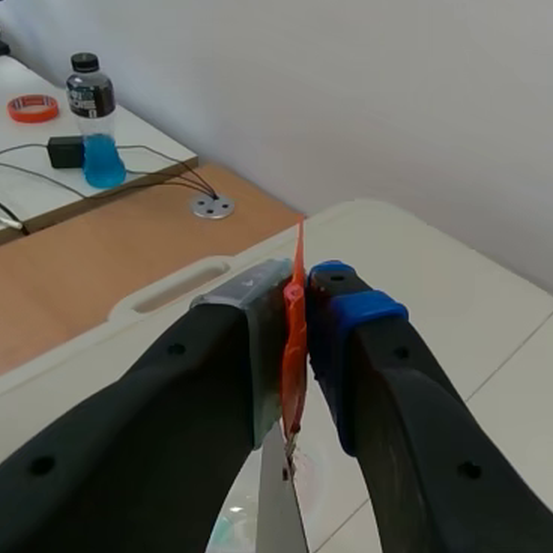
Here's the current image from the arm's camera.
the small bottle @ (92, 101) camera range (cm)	92.9
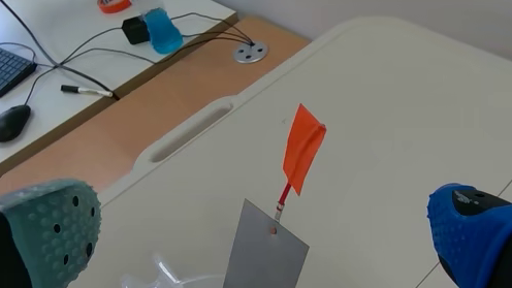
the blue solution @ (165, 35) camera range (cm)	88.6
